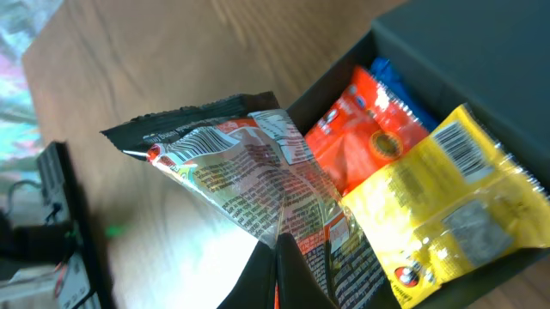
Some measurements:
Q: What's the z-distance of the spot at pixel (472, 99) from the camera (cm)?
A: 19.2
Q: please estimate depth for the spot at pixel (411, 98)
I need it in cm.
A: 24.5
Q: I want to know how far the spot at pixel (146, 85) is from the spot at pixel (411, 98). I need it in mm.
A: 408
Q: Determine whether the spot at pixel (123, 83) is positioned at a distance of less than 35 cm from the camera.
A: No.
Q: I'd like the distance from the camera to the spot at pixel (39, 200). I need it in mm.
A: 480
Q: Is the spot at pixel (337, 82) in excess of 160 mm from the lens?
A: Yes.
